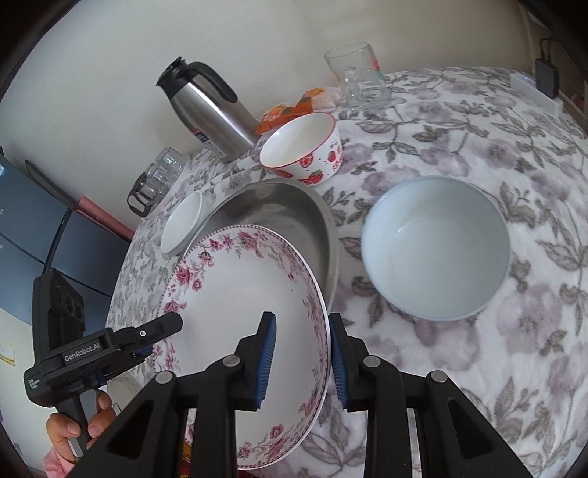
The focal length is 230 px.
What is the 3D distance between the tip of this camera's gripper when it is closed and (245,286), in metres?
0.067

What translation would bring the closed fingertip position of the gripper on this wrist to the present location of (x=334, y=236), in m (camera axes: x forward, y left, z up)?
(0.038, -0.026, 0.054)

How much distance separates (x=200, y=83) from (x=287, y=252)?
43.3cm

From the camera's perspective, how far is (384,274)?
16.3 cm

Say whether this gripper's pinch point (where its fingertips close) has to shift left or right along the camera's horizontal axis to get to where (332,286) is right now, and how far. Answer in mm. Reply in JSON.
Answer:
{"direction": "right", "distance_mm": 22}

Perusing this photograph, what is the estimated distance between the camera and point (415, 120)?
0.251 m

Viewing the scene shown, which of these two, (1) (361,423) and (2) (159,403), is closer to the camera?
(2) (159,403)

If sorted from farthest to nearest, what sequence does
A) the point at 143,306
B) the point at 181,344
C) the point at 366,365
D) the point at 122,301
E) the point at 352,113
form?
the point at 122,301, the point at 143,306, the point at 352,113, the point at 181,344, the point at 366,365

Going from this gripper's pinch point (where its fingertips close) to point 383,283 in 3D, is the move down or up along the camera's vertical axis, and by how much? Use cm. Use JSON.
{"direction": "up", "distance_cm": 1.9}

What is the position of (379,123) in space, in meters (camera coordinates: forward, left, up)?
(0.267, -0.116, 0.195)

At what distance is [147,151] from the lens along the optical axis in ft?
2.247

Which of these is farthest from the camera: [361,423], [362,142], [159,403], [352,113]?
[352,113]

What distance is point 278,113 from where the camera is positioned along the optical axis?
15.20 inches

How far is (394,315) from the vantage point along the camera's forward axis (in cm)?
17.6

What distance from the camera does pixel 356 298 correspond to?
201 millimetres

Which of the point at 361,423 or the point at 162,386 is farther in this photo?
the point at 361,423

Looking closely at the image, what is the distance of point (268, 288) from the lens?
0.164 m

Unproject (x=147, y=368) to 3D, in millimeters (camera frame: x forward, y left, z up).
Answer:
(325, 289, -211)

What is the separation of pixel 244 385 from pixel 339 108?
427 millimetres

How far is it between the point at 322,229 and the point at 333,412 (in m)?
0.160

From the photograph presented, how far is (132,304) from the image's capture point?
0.461 m

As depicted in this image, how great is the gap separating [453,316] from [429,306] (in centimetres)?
4.7

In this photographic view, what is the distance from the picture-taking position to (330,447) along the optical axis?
14.7cm

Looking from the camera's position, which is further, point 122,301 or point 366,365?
point 122,301

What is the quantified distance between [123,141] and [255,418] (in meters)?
1.040

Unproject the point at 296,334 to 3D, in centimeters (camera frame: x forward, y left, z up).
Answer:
(13.9, 0.1, -4.8)

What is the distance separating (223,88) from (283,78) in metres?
0.213
